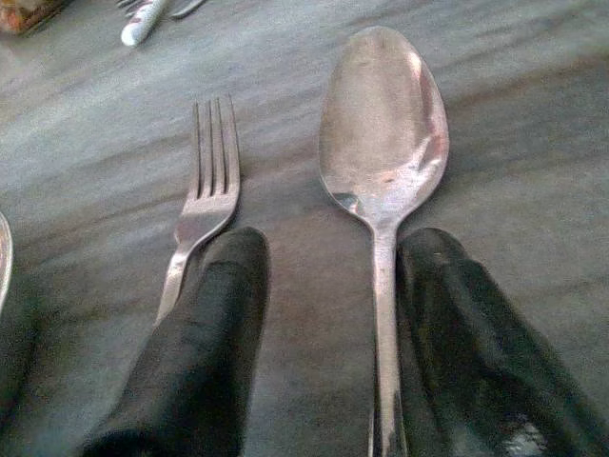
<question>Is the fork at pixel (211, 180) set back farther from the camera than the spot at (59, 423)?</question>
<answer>Yes</answer>
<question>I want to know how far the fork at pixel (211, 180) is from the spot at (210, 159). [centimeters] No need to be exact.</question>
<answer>About 1 centimeter apart.</answer>
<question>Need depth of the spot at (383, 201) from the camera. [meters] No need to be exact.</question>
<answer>It's about 0.11 meters away.</answer>
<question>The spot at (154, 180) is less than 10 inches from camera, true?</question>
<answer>Yes</answer>
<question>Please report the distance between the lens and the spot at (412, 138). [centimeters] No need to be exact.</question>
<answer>12 centimeters.</answer>
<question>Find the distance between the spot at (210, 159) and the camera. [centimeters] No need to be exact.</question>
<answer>14 centimeters.</answer>
